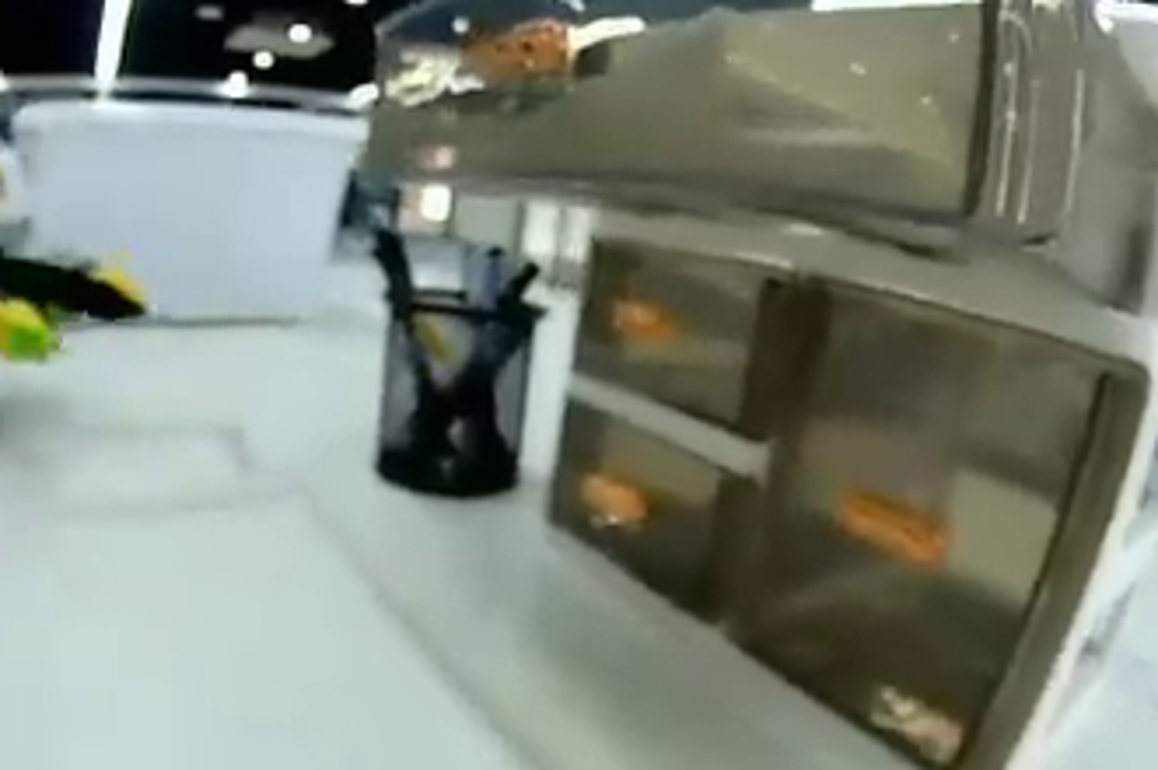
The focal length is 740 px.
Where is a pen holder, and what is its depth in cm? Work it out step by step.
Position in the image: (460, 358)
Edge pixels: (387, 385), (522, 405)
Size in the image = √((522 − 387)² + (405 − 385)²) = 136 px
Real size ≈ 7.1 cm
Depth = focal length × real size ÷ size in the image = 740 × 7.1 ÷ 136 = 38.6 cm
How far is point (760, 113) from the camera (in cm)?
10.3
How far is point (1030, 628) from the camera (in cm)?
16.5
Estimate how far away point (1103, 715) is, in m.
0.237
